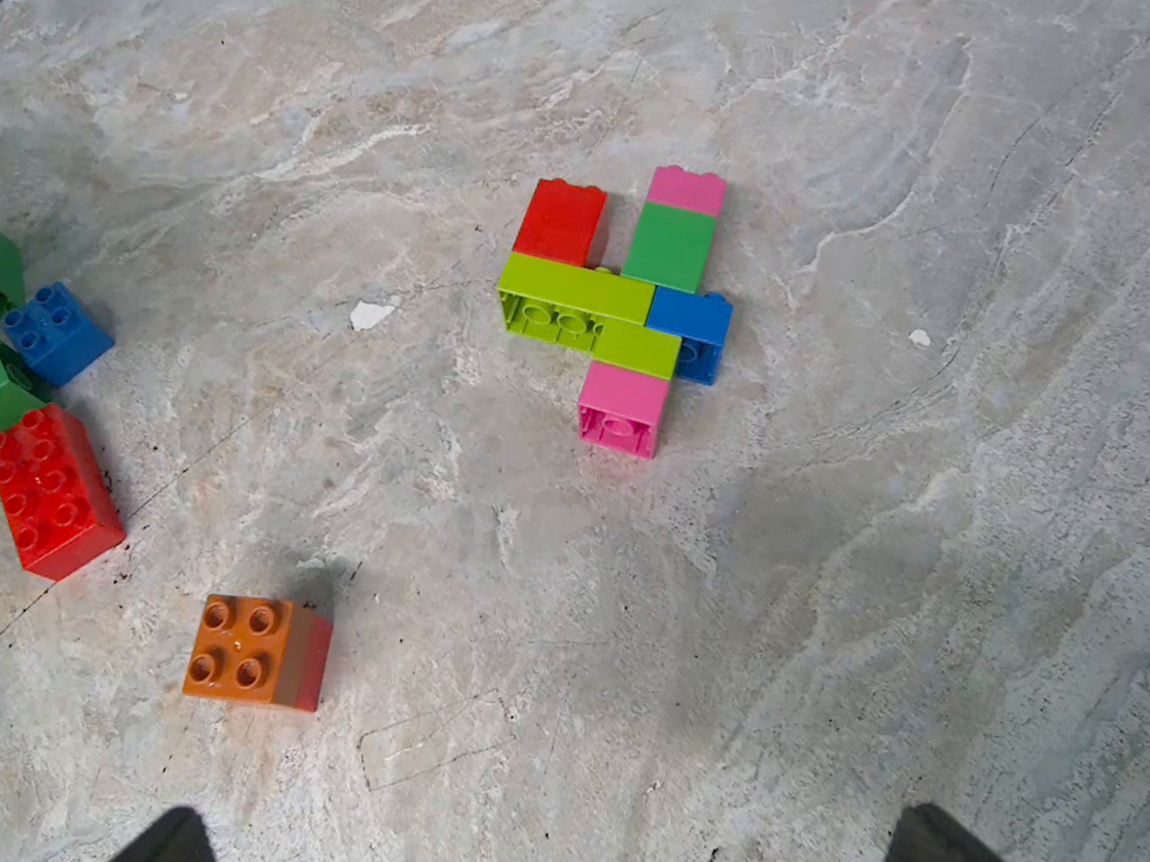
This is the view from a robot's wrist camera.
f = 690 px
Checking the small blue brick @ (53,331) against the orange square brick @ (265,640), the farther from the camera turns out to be the small blue brick.
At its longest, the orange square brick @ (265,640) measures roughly 4.6cm.
